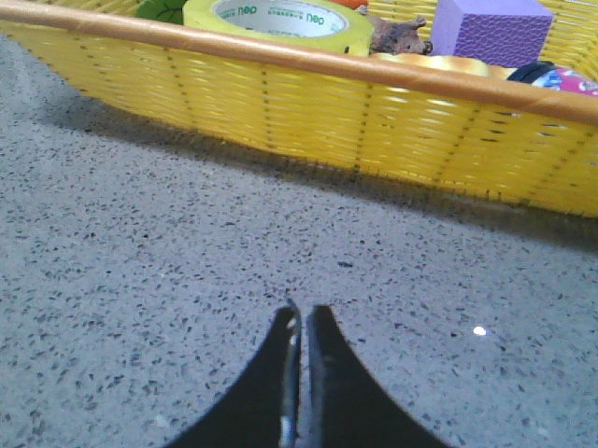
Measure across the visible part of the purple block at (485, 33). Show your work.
True size: about 8.0 cm
Edge pixels: (432, 33), (548, 33)
Apparent size = 548 - 432 = 116 px
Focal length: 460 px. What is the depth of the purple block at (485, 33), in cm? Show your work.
Depth = focal length * true size / apparent size = 460 * 8.0 / 116 = 31.7 cm
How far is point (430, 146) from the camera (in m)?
0.200
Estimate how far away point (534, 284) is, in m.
0.191
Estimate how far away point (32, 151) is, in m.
0.231
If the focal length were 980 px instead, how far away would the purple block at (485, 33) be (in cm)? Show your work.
Depth = focal length * true size / apparent size = 980 * 8.0 / 116 = 67.6 cm
